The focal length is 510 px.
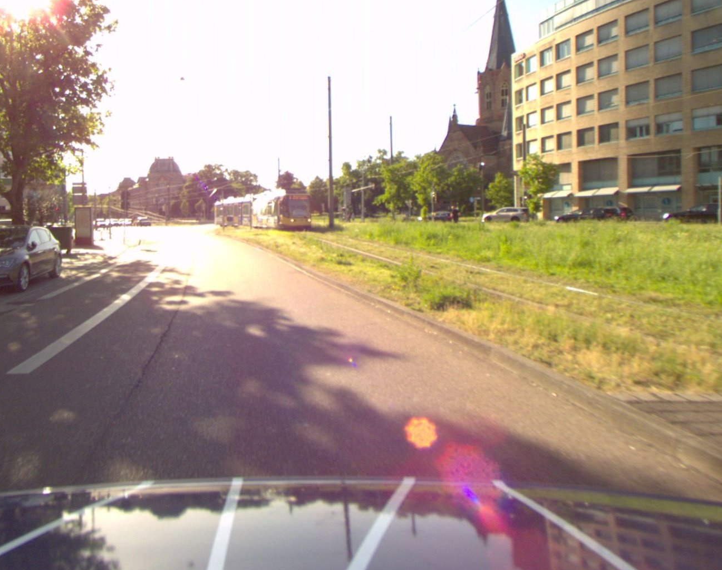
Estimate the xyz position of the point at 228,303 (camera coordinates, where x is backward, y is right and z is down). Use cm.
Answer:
(-921, -253, 36)

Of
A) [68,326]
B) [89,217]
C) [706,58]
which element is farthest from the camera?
[706,58]

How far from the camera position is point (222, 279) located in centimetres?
1253

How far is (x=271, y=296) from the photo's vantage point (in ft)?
32.3

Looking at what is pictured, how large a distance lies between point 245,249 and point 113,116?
331 inches

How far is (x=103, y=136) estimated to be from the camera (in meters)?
20.4

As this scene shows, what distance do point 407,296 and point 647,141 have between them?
184 ft

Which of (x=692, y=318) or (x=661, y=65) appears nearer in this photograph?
(x=692, y=318)

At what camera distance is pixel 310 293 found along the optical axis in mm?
10143

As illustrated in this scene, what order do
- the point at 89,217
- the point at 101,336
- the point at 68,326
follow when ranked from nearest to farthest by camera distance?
the point at 101,336
the point at 68,326
the point at 89,217

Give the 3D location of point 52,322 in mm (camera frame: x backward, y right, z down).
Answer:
(-7559, -5111, 673)

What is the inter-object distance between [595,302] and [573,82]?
2411 inches

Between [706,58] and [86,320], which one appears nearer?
[86,320]

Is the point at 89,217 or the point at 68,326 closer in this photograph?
the point at 68,326

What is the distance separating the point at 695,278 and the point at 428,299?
5514 mm

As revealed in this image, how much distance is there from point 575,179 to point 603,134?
5647 millimetres

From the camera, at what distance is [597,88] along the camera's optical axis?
60061 millimetres

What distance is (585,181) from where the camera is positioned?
63.5 meters

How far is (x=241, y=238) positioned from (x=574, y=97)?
1917 inches

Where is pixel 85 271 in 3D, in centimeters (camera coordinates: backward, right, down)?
(-1466, -882, -35)

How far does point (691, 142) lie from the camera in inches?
2122

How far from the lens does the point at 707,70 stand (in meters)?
52.3

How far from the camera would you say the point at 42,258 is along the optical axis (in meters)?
10.9
